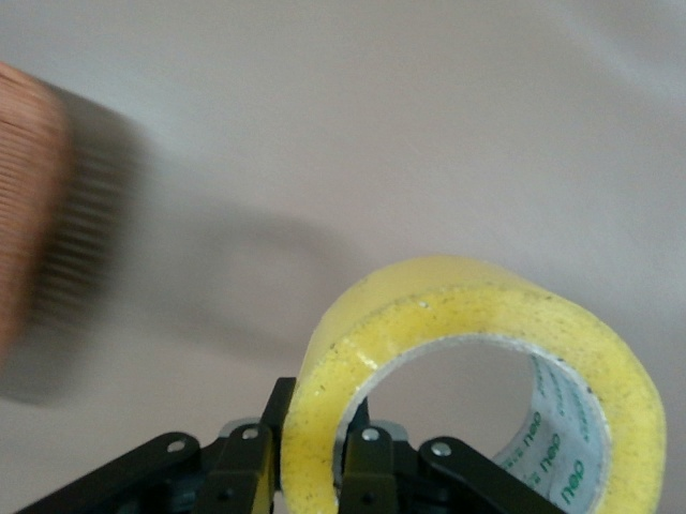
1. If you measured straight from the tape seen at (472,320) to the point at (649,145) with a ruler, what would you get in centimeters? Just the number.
30.7
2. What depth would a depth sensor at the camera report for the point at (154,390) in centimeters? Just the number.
33.4
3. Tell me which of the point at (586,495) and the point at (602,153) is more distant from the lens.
point at (602,153)
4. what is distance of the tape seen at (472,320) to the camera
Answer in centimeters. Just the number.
11.5
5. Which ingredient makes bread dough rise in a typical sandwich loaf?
Yeast
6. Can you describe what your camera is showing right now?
A black gripper is holding a roll of yellow tape above a pale grey surface, with a blurry reddish-brown ridged object at the left edge.
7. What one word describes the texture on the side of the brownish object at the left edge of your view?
Ridged
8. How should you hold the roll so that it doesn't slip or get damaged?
Grip its ring wall firmly but gently, without squashing the core.
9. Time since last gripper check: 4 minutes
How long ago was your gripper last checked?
It was last checked 4 minutes ago.
